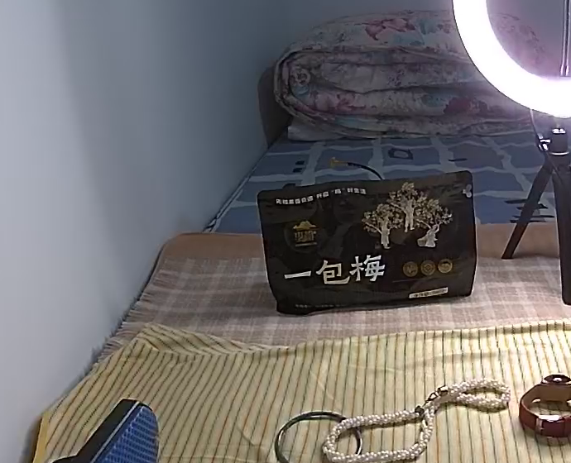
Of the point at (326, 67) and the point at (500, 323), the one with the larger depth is the point at (326, 67).
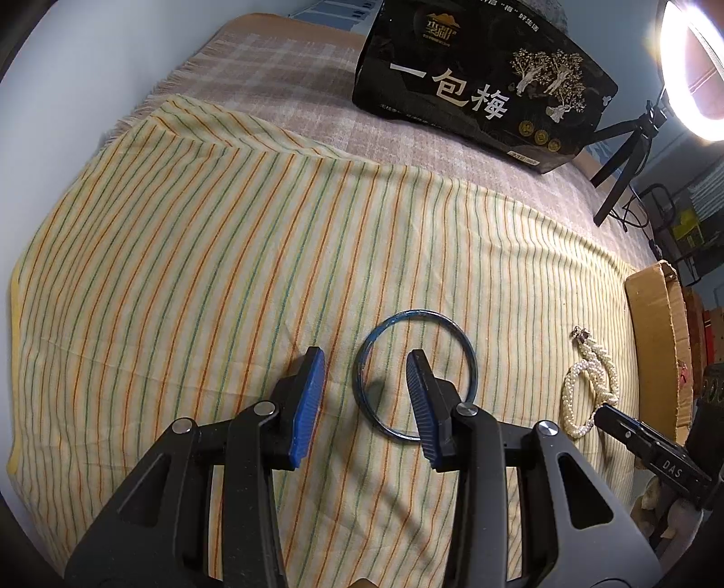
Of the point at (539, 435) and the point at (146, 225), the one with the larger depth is the point at (146, 225).
